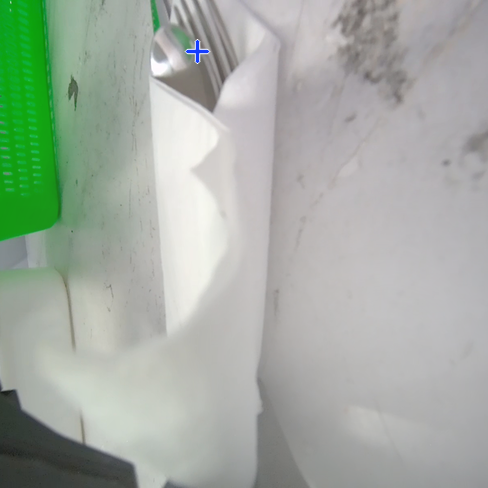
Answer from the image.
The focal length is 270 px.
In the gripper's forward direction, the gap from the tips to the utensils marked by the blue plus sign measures 4.0 cm.
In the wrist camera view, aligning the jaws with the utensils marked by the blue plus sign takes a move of 1.0 cm left and 9.7 cm up.
